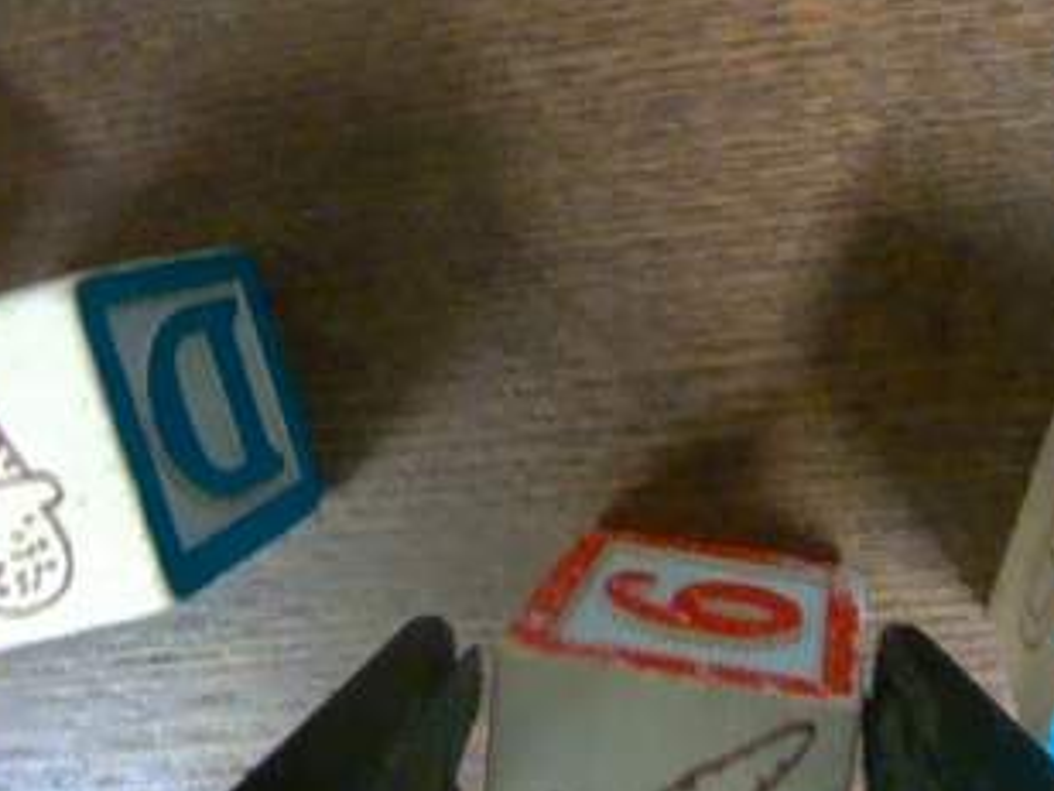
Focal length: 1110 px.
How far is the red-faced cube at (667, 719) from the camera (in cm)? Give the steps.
True size ≈ 2.8 cm
Opposite edges: (493, 705), (854, 735)
Size in the image = √((854 - 493)² + (735 - 705)²) = 362 px
Depth = focal length · true size / size in the image = 1110 · 2.8 / 362 = 8.6 cm
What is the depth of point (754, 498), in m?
0.12
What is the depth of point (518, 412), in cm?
11.9
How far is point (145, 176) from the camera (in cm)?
12.3
